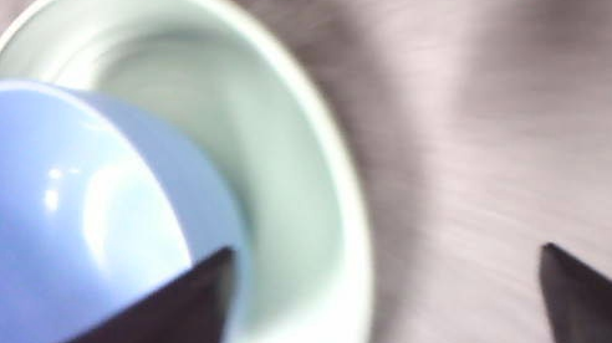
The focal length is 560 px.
Measure the gap from the fingertips to the bowl at x=54, y=218. Tell me briefly.
The bowl at x=54, y=218 is located 183 mm from the end effector's fingertips.
